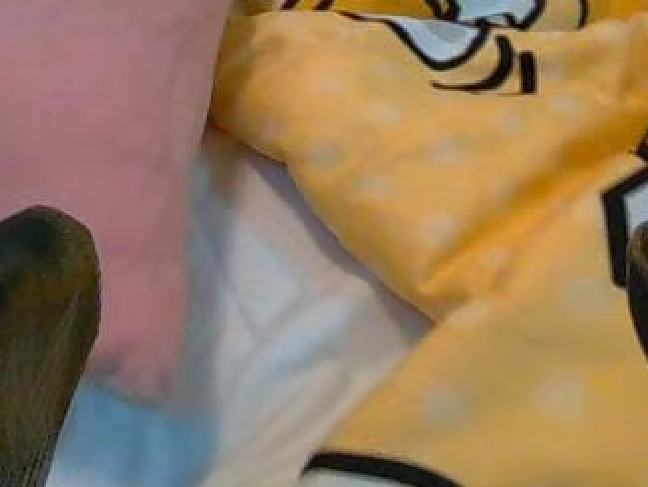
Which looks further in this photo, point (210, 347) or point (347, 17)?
point (347, 17)

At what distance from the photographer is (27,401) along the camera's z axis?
0.08 m

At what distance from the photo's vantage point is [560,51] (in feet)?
1.04

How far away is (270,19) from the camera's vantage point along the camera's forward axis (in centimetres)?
32.9

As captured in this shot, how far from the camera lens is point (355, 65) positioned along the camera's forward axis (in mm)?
307

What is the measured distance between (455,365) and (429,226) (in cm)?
6.6

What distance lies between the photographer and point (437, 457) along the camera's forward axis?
197mm

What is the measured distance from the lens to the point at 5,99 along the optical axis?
0.21m

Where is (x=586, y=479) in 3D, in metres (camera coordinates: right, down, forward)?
(0.058, 0.052, 0.190)

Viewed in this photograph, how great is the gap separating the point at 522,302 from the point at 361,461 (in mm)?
57

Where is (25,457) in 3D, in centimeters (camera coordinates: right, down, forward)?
(-2.8, 2.0, 7.8)

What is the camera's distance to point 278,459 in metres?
0.24

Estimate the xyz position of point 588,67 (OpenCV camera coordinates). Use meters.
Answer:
(0.100, -0.067, 0.311)

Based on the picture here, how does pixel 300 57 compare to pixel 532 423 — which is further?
pixel 300 57

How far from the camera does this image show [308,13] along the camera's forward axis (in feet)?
1.08

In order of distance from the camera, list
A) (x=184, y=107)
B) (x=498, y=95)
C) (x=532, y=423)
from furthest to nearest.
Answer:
(x=498, y=95) > (x=184, y=107) > (x=532, y=423)

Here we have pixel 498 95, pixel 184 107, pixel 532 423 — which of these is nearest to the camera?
pixel 532 423

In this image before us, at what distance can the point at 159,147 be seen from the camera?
0.24 m

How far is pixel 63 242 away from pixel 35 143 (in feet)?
0.43

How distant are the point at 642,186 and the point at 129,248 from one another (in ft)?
0.46

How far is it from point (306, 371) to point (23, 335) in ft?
0.64

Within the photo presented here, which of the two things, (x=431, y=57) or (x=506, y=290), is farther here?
(x=431, y=57)
